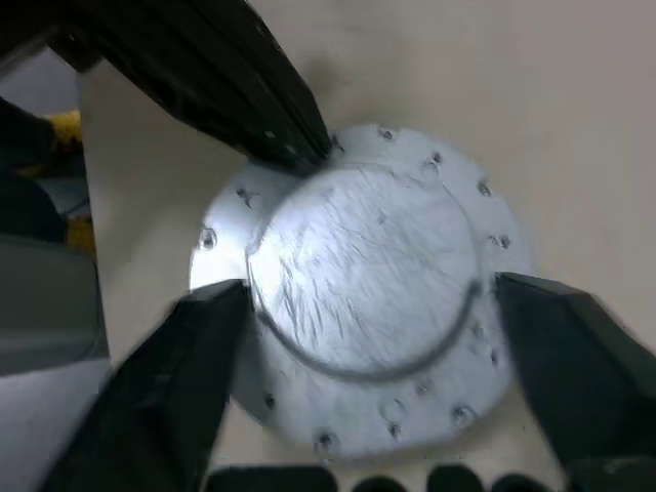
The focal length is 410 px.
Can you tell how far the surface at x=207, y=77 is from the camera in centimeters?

9.4

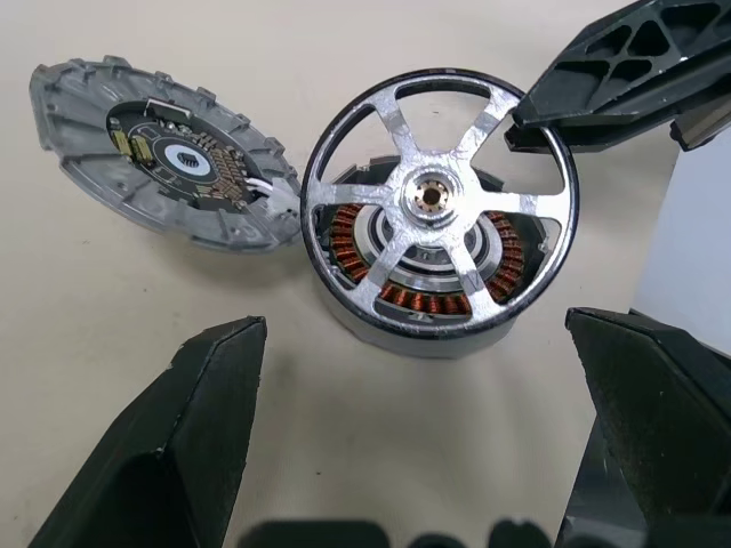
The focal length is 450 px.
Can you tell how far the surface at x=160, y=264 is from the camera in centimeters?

15.1

